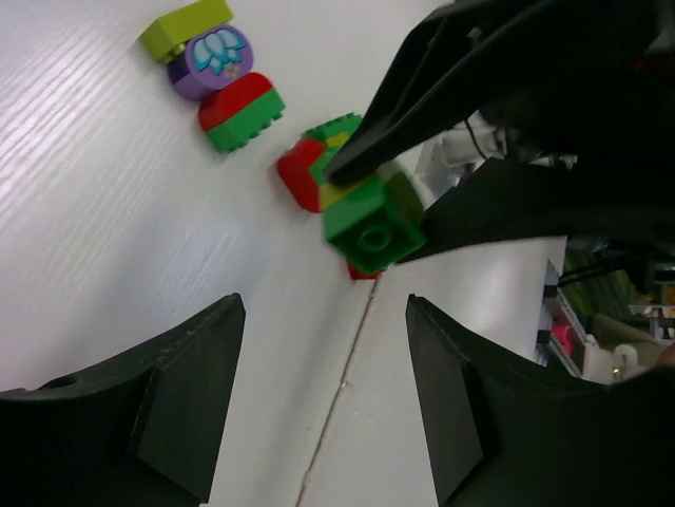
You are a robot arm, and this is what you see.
The sideways direction that takes the gripper toward the small green brick @ x=366, y=226 is right.
Horizontal move in the image needed to bring the small green brick @ x=366, y=226 to the lego @ x=216, y=57: left.
The vertical direction in the picture that takes the small green brick @ x=366, y=226 to the lego @ x=216, y=57 is up.
With the lego @ x=216, y=57 as reference, camera depth of the small green brick @ x=366, y=226: closer.
